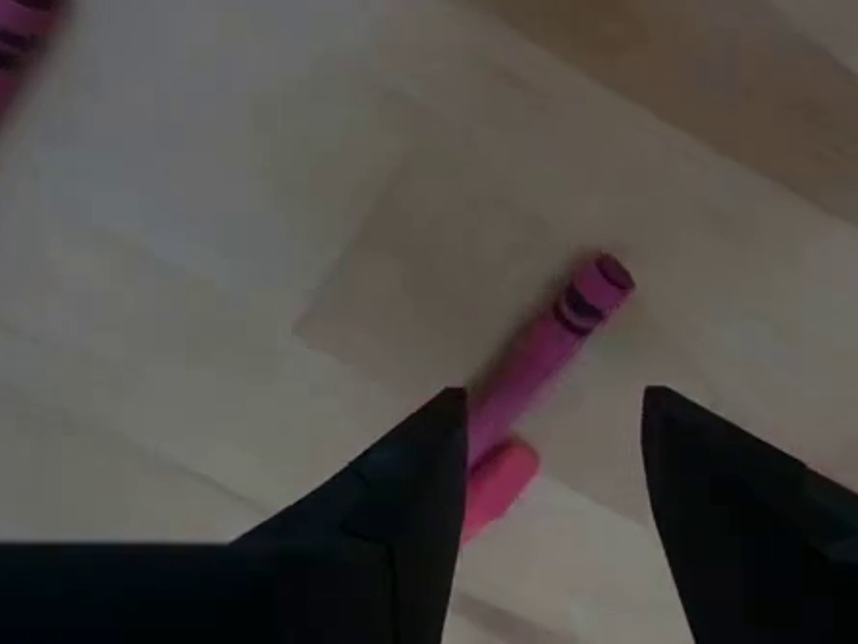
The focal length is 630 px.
Input: The magenta crayon at <6, 14> is to the right of the end effector, true? True or false?
Output: false
Input: How far does the camera sit from the magenta crayon at <6, 14>?
Output: 8.8 cm
